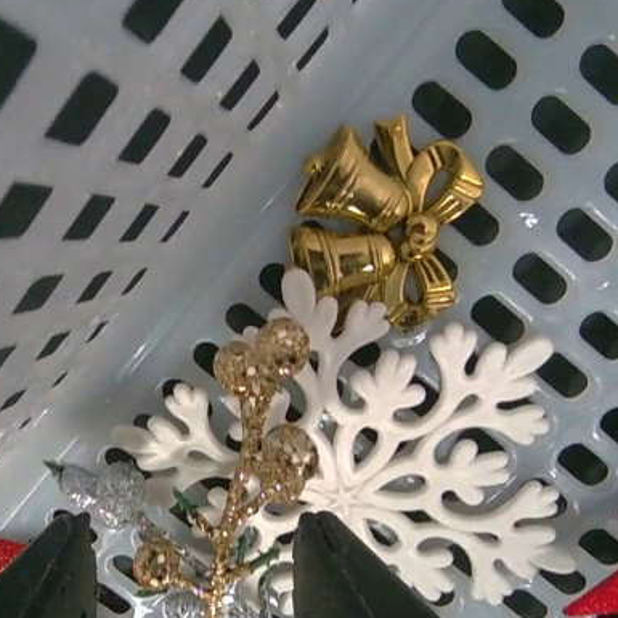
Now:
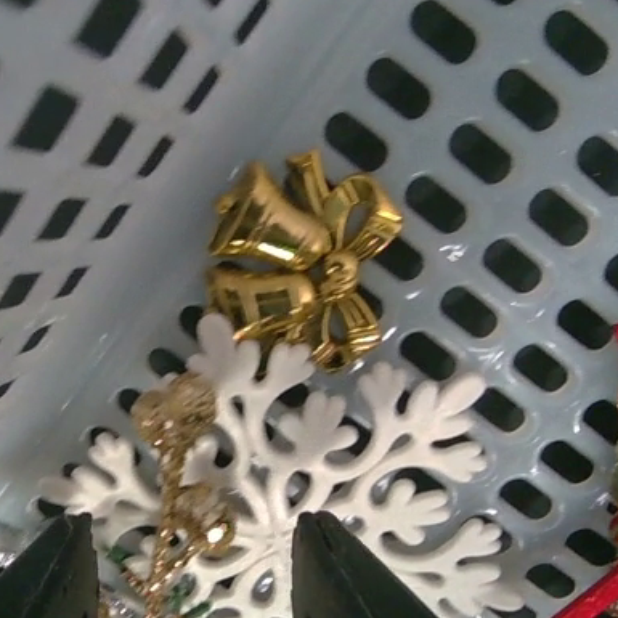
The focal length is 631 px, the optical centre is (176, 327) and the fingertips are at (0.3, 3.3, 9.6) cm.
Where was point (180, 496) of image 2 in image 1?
[259, 442]
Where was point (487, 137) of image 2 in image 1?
[568, 109]
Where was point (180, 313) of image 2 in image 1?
[260, 271]
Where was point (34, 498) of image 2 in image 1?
[105, 448]
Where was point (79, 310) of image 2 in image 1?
[164, 267]
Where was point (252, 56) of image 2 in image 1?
[359, 20]
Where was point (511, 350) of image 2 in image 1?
[578, 317]
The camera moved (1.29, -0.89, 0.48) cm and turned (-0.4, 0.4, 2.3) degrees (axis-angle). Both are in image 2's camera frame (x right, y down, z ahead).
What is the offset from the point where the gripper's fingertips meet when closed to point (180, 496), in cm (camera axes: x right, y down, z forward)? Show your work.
Match in image 1: (259, 442)
Lens distortion: small
Without the rotation = (259, 442) rotated by (0.4, -0.4, -2.3) degrees = (259, 434)
Shift in x = 259 - 180 = 79 px
Pixels from centre = 259 - 176 = 83 px
Depth = (focal length * move right - pixels from centre * move ahead) / shift = (631 * 1.29 - 83 * 0.48) / 79 = (813.99 - 39.84) / 79 = 774.15 / 79 = 9.8 cm
Right of the camera = (x - centre x) * depth / focal length = (180 - 176) * 9.8 / 631 = 0.1 cm
Down from the camera = (y - centre y) * depth / focal length = (496 - 327) * 9.8 / 631 = 2.6 cm
From the fingertips = (right, down, depth) - fingertips = (0.1, 2.6, 9.8) - (0.3, 3.3, 9.6) = (-0.2, -0.7, 0.2) cm
If I closed now, would that point be between the fingertips? maybe
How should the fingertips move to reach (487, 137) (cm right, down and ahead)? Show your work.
Match in image 1: (568, 109)
Lens distortion: small
Without the rotation = (568, 109) rotated by (0.4, -0.4, -2.3) degrees = (554, 90)
Shift in x = 554 - 487 = 67 px
Pixels from centre = 554 - 176 = 378 px
Depth = (focal length * move right - pixels from centre * move ahead) / shift = (631 * 1.29 - 378 * 0.48) / 67 = (813.99 - 181.44) / 67 = 632.55 / 67 = 9.4 cm
Right of the camera = (x - centre x) * depth / focal length = (487 - 176) * 9.4 / 631 = 4.6 cm
Down from the camera = (y - centre y) * depth / focal length = (137 - 327) * 9.4 / 631 = -2.8 cm
From the fingertips = (right, down, depth) - fingertips = (4.6, -2.8, 9.4) - (0.3, 3.3, 9.6) = (4.3, -6.1, -0.2) cm
If I closed now, would that point be between the fingertips? no
